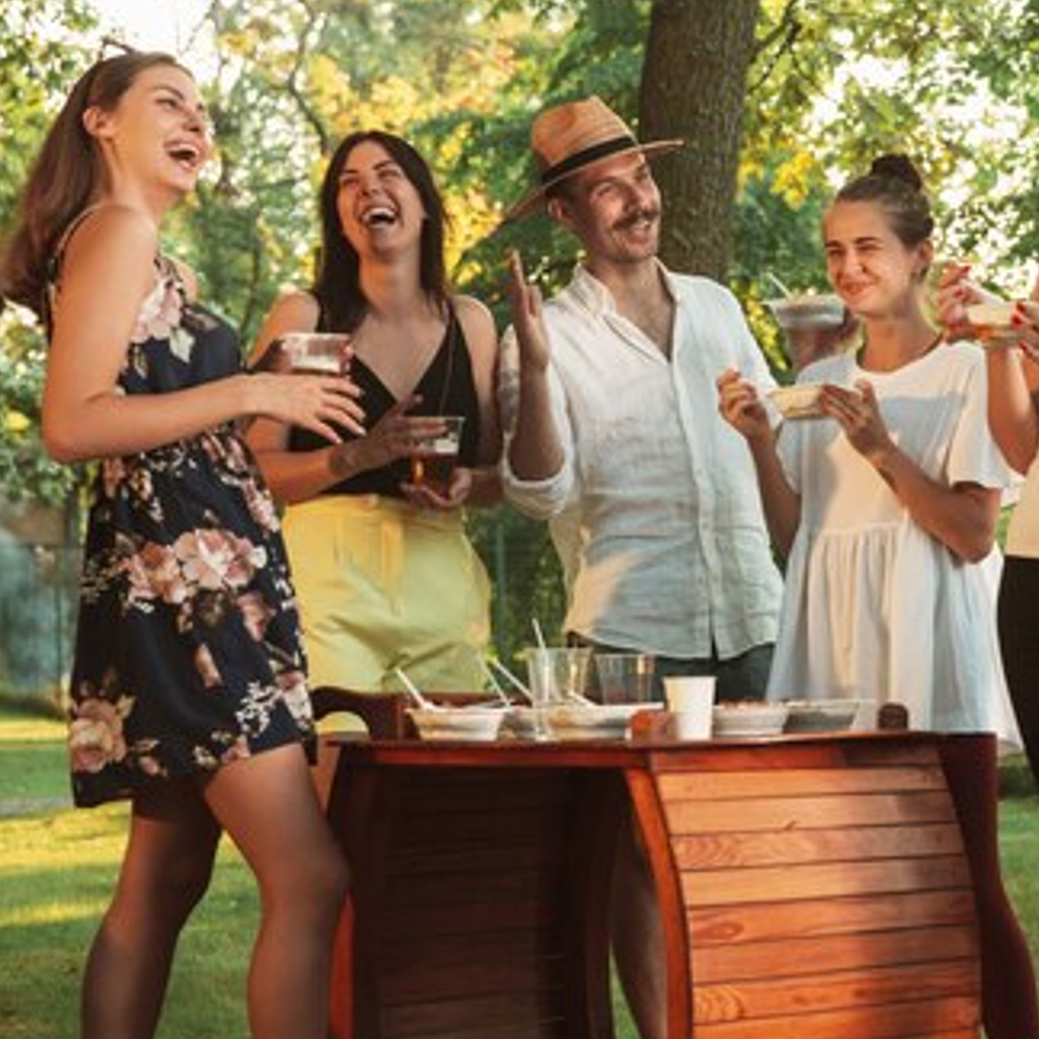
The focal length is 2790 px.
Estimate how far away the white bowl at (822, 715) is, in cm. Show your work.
Endpoints: (785, 718), (858, 716)
True size ≈ 12.1 cm
Size in the image = √((858 − 785)² + (718 − 716)²) = 73 px
Distance = focal length × true size / size in the image = 2790 × 12.1 / 73 = 462.5 cm
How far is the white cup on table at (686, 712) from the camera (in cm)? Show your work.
Endpoints: (689, 675), (689, 741)
True size ≈ 10.6 cm
Size in the image = 741 − 675 = 66 px
Distance = focal length × true size / size in the image = 2790 × 10.6 / 66 = 448.1 cm
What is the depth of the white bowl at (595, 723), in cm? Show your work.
Endpoints: (540, 720), (663, 720)
True size ≈ 20.4 cm
Size in the image = 663 − 540 = 123 px
Distance = focal length × true size / size in the image = 2790 × 20.4 / 123 = 462.7 cm
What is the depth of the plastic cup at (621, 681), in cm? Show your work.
Endpoints: (593, 677), (657, 677)
True size ≈ 10.8 cm
Size in the image = 657 − 593 = 64 px
Distance = focal length × true size / size in the image = 2790 × 10.8 / 64 = 470.8 cm
